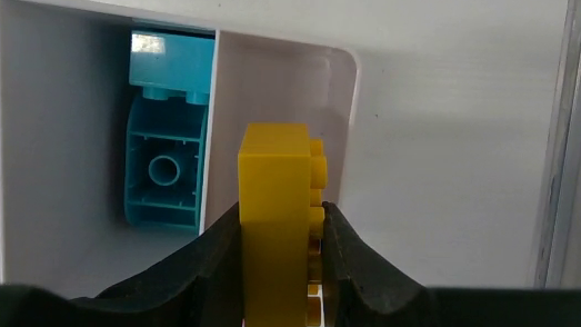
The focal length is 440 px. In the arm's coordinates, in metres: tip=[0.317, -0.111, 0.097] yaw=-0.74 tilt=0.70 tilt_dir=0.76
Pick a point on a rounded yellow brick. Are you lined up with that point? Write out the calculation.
Rounded yellow brick: at (318, 161)
Going straight down, the gripper lands at: (284, 211)
Offset right in the picture ~ 0.010 m
Offset up in the picture ~ 0.020 m
Picture right, in the arm's axes = (cos(yaw), sin(yaw)) = (cos(-0.74), sin(-0.74)) = (0.738, -0.674)
Picture up, in the arm's axes = (-sin(yaw), cos(yaw)) = (0.674, 0.738)
Move = offset right * picture right + offset up * picture up = 0.010 * (0.738, -0.674) + 0.020 * (0.674, 0.738) = (0.021, 0.008) m
New position = tip + move = (0.317, -0.111) + (0.021, 0.008) = (0.338, -0.103) m
Distance to move = sqrt(0.021**2 + 0.008**2) = 0.022 m
Lined up (within 0.02 m)? 0.022 >= 0.02, so no
